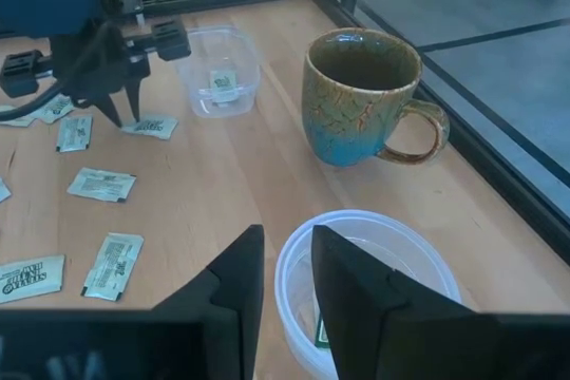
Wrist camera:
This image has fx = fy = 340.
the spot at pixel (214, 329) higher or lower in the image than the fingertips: lower
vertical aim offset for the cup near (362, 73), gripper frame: 0.044 metres up
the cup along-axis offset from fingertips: 0.267 metres
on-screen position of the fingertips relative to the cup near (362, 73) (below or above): below
